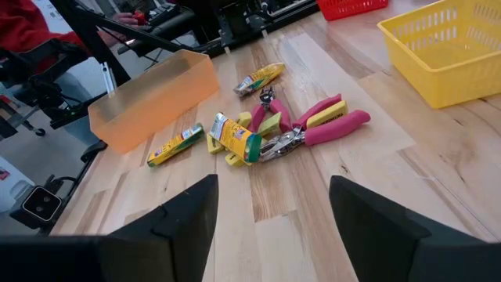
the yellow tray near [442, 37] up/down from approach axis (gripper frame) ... up 7 centimeters
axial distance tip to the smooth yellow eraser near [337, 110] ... 20 centimeters
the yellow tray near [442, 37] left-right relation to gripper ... right
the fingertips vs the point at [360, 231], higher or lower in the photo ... higher
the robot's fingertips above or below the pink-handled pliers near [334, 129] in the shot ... below
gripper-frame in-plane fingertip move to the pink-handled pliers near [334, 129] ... right 8 centimeters, then down 3 centimeters
